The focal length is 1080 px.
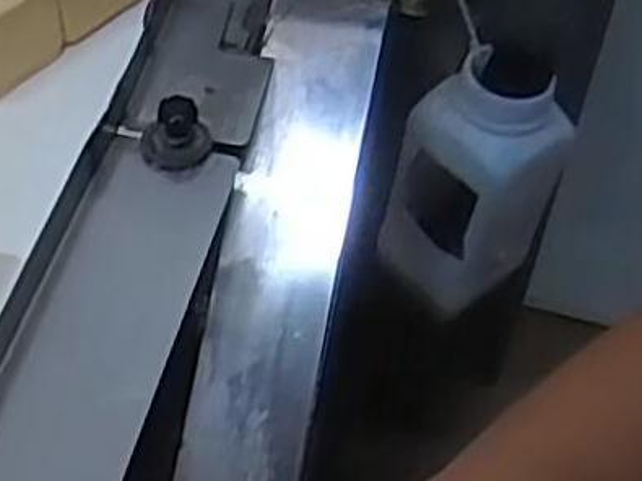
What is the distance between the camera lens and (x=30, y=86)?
685 mm

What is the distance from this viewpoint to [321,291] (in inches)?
27.45

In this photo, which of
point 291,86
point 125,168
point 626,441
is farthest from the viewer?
point 291,86

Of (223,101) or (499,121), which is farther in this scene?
(499,121)

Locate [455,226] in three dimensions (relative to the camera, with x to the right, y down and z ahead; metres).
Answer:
(0.105, -0.011, 0.845)

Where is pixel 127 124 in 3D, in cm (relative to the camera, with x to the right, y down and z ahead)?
(-12.0, -7.2, 66.2)

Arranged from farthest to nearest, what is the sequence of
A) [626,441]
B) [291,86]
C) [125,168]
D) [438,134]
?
[438,134] → [291,86] → [125,168] → [626,441]

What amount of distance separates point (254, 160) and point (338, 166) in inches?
2.38

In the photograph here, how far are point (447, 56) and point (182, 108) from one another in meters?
0.27

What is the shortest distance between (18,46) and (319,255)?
23.5 centimetres

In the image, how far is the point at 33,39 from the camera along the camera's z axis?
0.68 metres

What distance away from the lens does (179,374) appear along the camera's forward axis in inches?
26.89

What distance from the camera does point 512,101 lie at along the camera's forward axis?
0.77m

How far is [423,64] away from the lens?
2.680 feet

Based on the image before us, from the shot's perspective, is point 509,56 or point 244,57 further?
point 509,56

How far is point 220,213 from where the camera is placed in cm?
64.4

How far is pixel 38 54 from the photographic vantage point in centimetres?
69.8

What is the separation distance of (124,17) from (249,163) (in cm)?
15.6

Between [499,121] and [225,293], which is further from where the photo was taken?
[499,121]

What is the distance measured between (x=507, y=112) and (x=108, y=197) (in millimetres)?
305

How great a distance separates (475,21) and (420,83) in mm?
61

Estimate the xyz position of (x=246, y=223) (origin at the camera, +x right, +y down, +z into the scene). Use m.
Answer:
(-0.048, -0.011, 0.687)

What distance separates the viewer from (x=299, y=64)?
709 millimetres
